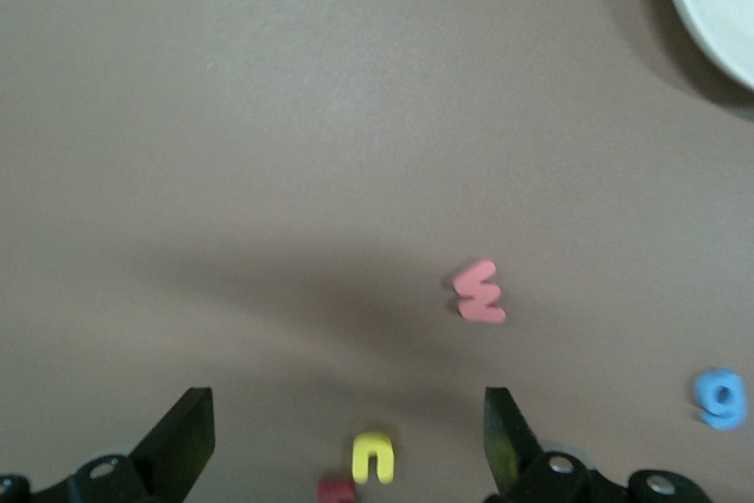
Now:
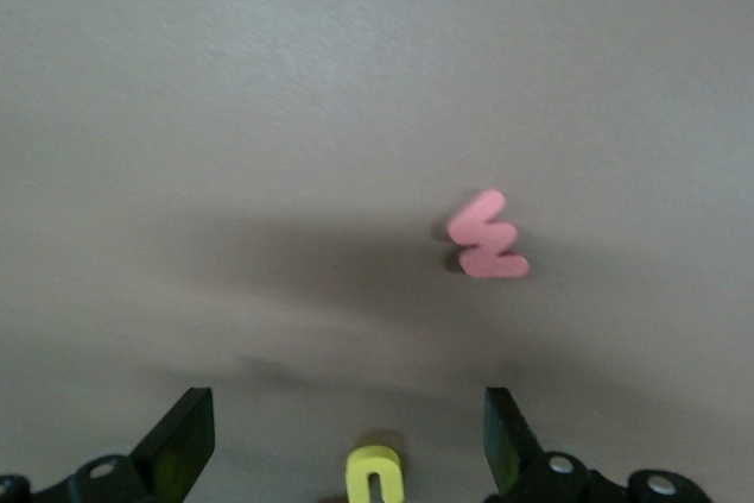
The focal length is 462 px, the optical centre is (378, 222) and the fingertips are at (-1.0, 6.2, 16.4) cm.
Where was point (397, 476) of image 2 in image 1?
[391, 460]
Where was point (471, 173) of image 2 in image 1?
[475, 246]
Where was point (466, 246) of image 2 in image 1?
[464, 297]
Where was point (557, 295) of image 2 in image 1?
[527, 338]
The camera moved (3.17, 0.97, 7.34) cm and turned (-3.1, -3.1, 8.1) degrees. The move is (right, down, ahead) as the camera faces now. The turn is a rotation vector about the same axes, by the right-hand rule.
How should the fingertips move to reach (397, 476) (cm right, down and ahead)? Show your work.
Match in image 1: (391, 460)
Lens distortion: small
Corrected for the turn = (391, 460) rotated by (3.1, 3.1, -8.1) degrees = (446, 425)
Disparity in y = 425 - 476 = -51 px
Pixels from centre = 425 - 222 = 203 px
Depth = (focal length × move down - pixels from centre × move ahead) / disparity = (462 × 0.97 - 203 × 7.34) / (-51) = (448.14 - 1490.02) / (-51) = -1041.88 / (-51) = 20.4 cm
Right of the camera = (x - centre x) × depth / focal length = (397 - 378) × 20.4 / 462 = 0.8 cm
Down from the camera = (y - centre y) × depth / focal length = (476 - 222) × 20.4 / 462 = 11.2 cm
From the fingertips = (right, down, depth) - fingertips = (0.8, 11.2, 20.4) - (-1.0, 6.2, 16.4) = (1.8, 5.0, 4.0) cm
Between the fingers? no
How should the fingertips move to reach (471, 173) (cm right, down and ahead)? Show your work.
Match in image 1: (475, 246)
Lens distortion: small
Corrected for the turn = (475, 246) rotated by (3.1, 3.1, -8.1) degrees = (502, 205)
Disparity in y = 205 - 173 = 32 px
Pixels from centre = 205 - 222 = -17 px
Depth = (focal length × move down - pixels from centre × move ahead) / disparity = (462 × 0.97 - (-17) × 7.34) / 32 = (448.14 - (-124.78)) / 32 = 572.92 / 32 = 17.9 cm
Right of the camera = (x - centre x) × depth / focal length = (471 - 378) × 17.9 / 462 = 3.6 cm
Down from the camera = (y - centre y) × depth / focal length = (173 - 222) × 17.9 / 462 = -1.9 cm
From the fingertips = (right, down, depth) - fingertips = (3.6, -1.9, 17.9) - (-1.0, 6.2, 16.4) = (4.6, -8.1, 1.5) cm
Between the fingers? no
